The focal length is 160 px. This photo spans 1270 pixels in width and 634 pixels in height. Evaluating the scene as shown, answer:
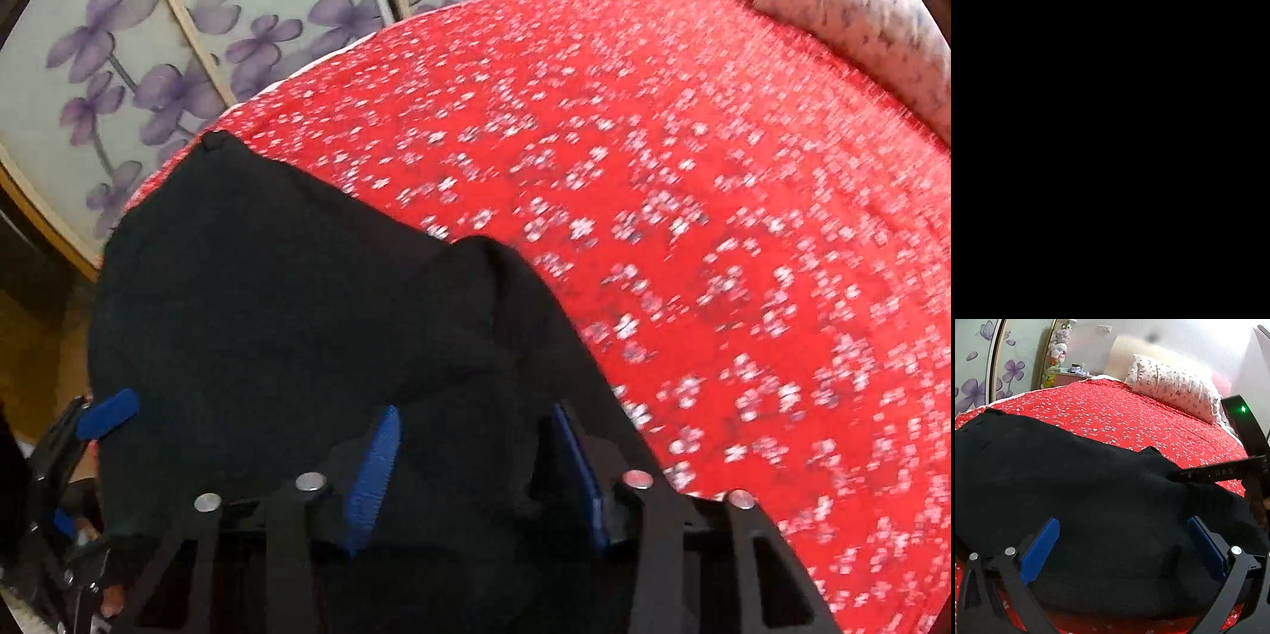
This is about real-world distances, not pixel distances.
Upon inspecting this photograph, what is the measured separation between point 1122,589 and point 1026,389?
215.2 cm

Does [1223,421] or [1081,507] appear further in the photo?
[1223,421]

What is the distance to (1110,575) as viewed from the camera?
0.340 ft

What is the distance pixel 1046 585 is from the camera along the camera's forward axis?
0.283 ft

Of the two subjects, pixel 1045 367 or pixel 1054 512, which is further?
pixel 1045 367

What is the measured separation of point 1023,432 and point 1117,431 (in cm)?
24.0

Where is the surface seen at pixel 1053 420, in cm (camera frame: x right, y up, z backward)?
(-14.4, 13.5, -33.8)

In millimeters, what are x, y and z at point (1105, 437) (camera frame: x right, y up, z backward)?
(-17, 85, -327)

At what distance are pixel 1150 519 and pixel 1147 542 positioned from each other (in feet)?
0.083

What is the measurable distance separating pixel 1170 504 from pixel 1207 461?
312 mm

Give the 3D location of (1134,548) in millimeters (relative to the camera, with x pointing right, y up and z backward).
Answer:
(18, -63, -124)

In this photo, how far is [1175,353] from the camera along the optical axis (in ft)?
4.004

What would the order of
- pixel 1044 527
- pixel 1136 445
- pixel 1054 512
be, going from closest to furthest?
1. pixel 1044 527
2. pixel 1054 512
3. pixel 1136 445

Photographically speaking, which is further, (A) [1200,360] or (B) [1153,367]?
(A) [1200,360]

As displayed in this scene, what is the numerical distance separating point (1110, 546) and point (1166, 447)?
32.0 centimetres

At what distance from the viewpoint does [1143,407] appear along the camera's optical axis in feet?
2.378

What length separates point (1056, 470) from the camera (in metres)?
0.156

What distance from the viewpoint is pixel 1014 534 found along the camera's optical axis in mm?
101

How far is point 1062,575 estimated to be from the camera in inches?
3.77

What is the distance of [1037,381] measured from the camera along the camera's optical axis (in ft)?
5.211

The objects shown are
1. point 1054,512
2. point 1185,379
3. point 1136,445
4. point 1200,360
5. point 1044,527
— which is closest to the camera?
point 1044,527

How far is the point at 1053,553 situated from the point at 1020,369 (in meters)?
1.988

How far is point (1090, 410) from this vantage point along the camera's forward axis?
0.448m
